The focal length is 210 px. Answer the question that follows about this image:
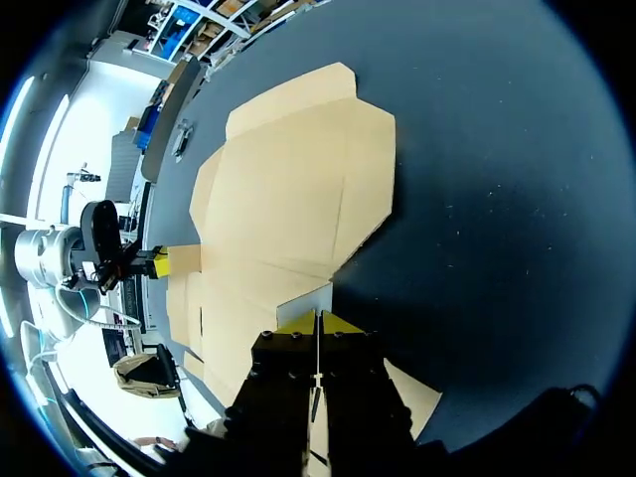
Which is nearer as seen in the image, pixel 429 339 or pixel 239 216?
pixel 429 339

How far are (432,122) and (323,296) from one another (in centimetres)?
12.8

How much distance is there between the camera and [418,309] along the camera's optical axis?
0.328ft

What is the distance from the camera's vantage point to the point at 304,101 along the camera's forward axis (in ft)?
0.537

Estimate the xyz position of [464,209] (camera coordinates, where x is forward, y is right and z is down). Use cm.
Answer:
(9.1, 7.6, -1.6)

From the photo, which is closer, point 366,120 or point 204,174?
point 366,120

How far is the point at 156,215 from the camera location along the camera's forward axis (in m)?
0.457

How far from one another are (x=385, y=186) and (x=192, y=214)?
0.254 m

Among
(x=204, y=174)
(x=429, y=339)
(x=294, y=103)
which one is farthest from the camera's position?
(x=204, y=174)

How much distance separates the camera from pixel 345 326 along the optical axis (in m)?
0.090

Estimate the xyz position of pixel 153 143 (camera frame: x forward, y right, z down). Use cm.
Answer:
(112.5, -130.8, -74.8)

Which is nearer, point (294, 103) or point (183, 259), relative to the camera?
point (294, 103)

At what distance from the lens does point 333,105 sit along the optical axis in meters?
0.145

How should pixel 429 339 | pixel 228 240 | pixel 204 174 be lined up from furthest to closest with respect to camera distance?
pixel 204 174 > pixel 228 240 > pixel 429 339

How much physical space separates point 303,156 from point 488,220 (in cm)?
13.6

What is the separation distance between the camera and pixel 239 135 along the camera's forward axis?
0.221 m

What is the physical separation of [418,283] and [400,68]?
0.520ft

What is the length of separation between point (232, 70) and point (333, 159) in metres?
0.405

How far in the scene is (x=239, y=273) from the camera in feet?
0.615

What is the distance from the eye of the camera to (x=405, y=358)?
0.325 ft

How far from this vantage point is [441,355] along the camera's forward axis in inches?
3.46

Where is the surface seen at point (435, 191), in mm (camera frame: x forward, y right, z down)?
(101, 63, -26)

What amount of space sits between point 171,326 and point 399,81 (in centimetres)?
42.7
